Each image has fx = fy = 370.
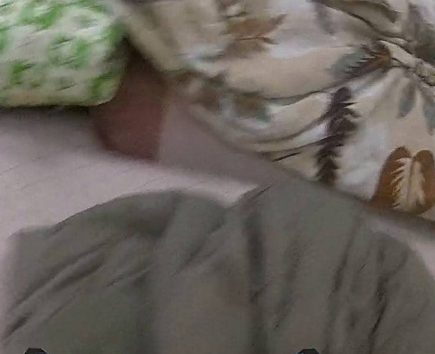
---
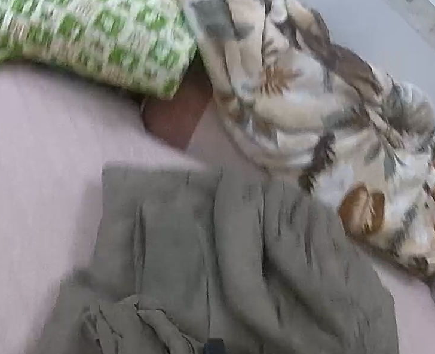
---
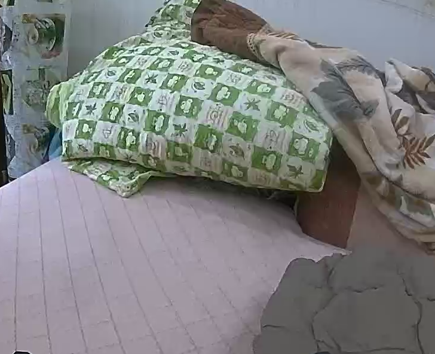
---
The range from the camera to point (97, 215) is 0.549 m.
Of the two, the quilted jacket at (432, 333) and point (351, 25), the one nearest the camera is the quilted jacket at (432, 333).
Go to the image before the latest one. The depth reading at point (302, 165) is 0.704 m.
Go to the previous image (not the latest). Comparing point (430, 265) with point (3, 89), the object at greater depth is point (430, 265).
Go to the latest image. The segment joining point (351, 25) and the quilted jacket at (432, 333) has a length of 0.759 m.
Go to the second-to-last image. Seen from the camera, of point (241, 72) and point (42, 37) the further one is point (241, 72).
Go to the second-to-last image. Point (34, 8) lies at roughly 0.487 m from the camera.
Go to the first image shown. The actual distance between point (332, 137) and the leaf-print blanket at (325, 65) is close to 0.102 m.
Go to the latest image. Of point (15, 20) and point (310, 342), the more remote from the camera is point (15, 20).
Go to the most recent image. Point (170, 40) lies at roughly 0.723 m from the camera.
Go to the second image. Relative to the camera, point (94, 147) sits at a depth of 0.525 m.
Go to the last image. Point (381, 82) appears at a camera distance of 0.708 m.
